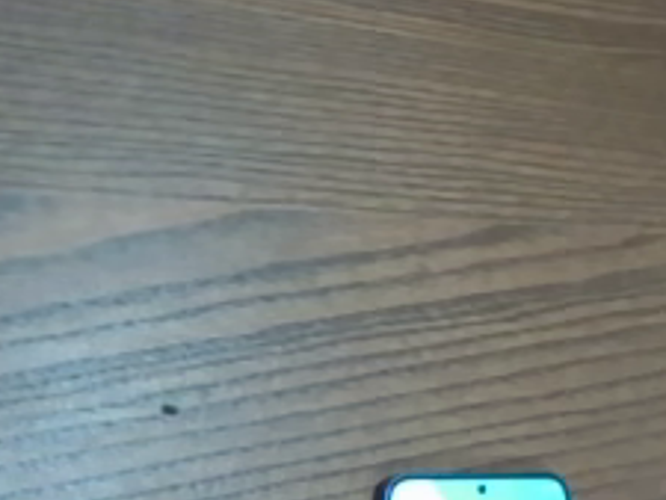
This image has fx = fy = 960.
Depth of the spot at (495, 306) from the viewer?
Roughly 35.6 centimeters.
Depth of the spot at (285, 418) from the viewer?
Roughly 30.8 centimeters.
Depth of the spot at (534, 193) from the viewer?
Roughly 37.9 centimeters.
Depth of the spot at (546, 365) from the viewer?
Roughly 35.8 centimeters.
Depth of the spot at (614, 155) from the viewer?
Roughly 40.3 centimeters.
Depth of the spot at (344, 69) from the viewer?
Roughly 35.7 centimeters.
